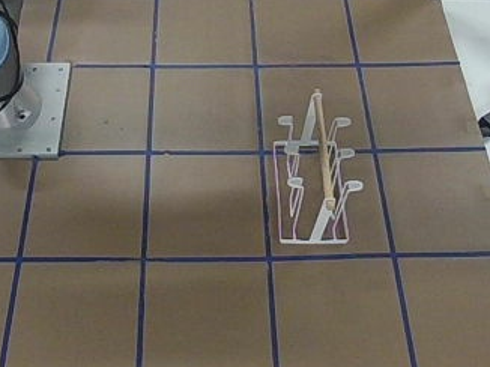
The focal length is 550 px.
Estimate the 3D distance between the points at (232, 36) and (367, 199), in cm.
51.8
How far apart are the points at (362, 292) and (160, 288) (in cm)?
37.7
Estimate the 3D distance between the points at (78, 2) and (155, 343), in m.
0.881
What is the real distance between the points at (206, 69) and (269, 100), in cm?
16.8
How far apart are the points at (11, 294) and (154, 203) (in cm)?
31.9
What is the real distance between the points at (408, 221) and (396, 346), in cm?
25.0
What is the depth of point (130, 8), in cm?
139.8
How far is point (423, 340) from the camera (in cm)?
98.1
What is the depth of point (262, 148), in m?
1.188
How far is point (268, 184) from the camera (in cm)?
114.6
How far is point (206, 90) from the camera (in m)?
1.266
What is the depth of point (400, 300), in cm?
102.1
